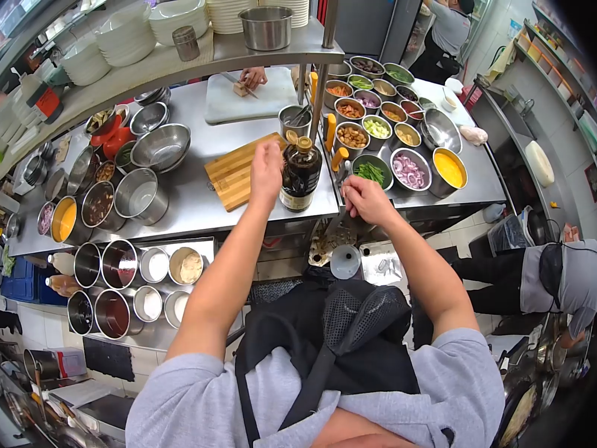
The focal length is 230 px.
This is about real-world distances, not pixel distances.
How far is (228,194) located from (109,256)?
1.732ft

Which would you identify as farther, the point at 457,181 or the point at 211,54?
the point at 457,181

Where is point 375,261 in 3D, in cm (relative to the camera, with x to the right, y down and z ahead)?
(42.4, 20.5, 120.3)

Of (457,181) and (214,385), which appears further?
(457,181)

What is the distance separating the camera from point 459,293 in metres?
0.32

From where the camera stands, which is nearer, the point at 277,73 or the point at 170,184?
the point at 170,184

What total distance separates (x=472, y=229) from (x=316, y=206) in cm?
204.5

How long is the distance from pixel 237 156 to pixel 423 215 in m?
1.50

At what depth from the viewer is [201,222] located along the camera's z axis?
71.2 centimetres

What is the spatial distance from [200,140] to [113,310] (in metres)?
0.81

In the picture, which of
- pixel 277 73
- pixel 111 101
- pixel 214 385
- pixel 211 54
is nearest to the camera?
pixel 214 385

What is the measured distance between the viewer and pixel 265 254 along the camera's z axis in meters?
1.53

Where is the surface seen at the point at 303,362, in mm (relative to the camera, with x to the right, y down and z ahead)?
(9, 153, 222)

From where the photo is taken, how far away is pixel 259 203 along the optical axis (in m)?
0.40

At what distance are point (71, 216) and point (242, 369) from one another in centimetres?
97.0

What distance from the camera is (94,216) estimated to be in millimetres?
575

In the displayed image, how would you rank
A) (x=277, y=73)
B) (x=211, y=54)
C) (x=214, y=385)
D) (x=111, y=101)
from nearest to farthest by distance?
(x=214, y=385) → (x=211, y=54) → (x=111, y=101) → (x=277, y=73)

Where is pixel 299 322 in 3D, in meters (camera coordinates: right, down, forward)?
(0.004, 0.158, 0.345)

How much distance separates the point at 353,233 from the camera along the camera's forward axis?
1.24 metres

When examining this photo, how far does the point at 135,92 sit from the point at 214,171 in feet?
1.50

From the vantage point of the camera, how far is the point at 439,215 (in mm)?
1656

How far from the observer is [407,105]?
88.6cm

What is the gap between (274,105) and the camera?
850 millimetres
